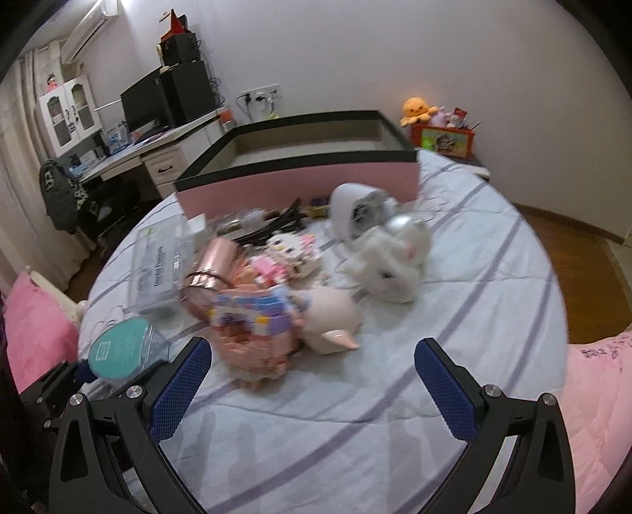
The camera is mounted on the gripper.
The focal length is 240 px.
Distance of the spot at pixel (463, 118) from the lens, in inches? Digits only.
36.8
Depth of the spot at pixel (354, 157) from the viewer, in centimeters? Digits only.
21.6
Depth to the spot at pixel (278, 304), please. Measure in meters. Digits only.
0.133
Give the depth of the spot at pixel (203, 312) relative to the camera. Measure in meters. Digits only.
0.164
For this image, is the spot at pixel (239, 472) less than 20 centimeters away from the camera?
Yes.
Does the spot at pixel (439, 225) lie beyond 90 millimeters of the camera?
Yes.
